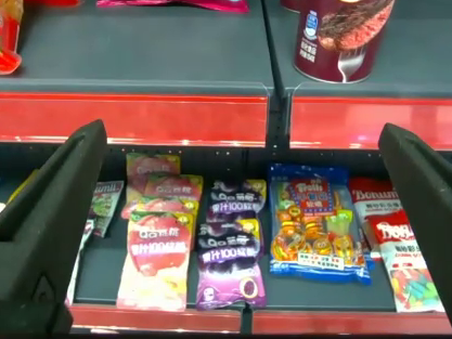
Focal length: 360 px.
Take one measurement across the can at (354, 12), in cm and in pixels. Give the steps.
Actual size ≈ 6.2 cm
Edges: (303, 2), (387, 19)
Apparent size = √((387 - 303)² + (19 - 2)²) = 86 px
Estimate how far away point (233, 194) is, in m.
0.67
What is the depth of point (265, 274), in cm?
58.0
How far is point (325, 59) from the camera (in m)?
0.27
